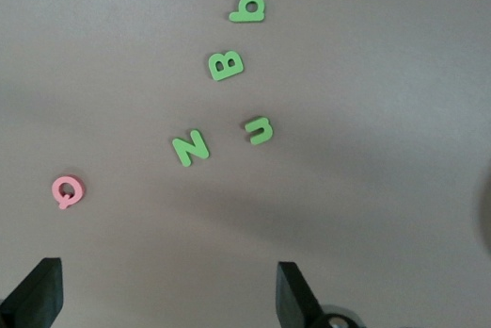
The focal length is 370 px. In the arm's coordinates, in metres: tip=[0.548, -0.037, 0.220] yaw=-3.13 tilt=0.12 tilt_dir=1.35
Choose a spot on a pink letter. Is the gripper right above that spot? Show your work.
Pink letter: at (65, 189)
Going straight down, the gripper lands at: (188, 158)
Gap right in the image: about -0.135 m
Gap up in the image: about -0.035 m
Image right, in the arm's axes = (cos(yaw), sin(yaw)) = (cos(-3.13), sin(-3.13)) = (-1.000, -0.012)
Image up, in the arm's axes = (-sin(yaw), cos(yaw)) = (0.012, -1.000)
Move = gap right * image right + gap up * image up = -0.135 * (-1.000, -0.012) + (-0.035) * (0.012, -1.000) = (0.135, 0.037) m
Target = tip + move = (0.548, -0.037) + (0.135, 0.037) = (0.683, 0.000) m
Length of the move = sqrt(0.135^2 + 0.037^2) = 0.140 m
Lined up (within 0.02 m)? 0.140 >= 0.02, so no
